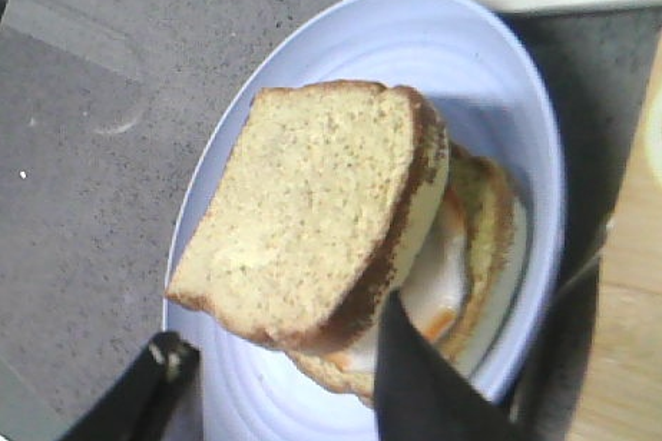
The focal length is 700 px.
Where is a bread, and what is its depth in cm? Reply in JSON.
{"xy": [313, 226], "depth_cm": 25.3}
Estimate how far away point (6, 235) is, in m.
0.658
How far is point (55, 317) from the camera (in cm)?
52.8
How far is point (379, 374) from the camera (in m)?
0.096
